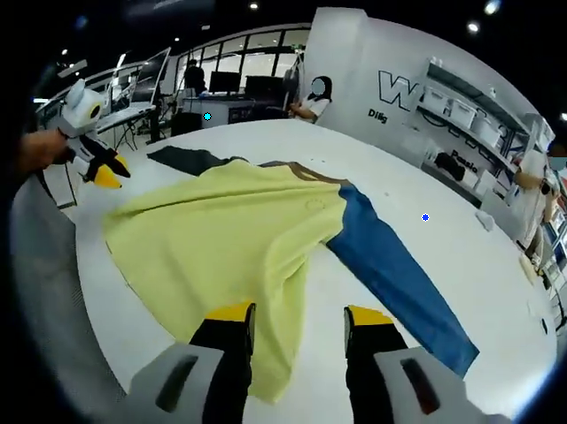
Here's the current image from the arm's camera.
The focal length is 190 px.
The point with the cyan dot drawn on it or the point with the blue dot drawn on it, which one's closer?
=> the point with the blue dot drawn on it
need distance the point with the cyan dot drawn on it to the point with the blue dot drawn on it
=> ~248.3 cm
